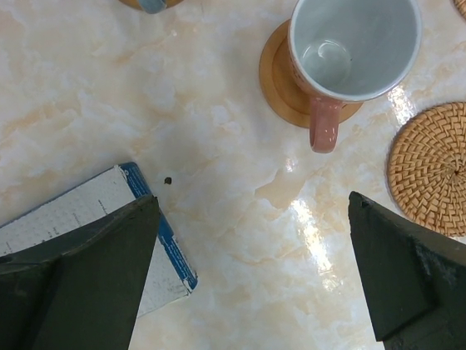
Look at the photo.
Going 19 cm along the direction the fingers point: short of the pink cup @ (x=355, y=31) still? no
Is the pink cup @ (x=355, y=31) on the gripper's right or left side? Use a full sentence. Compared with the jaws, the pink cup @ (x=355, y=31) is off to the right.
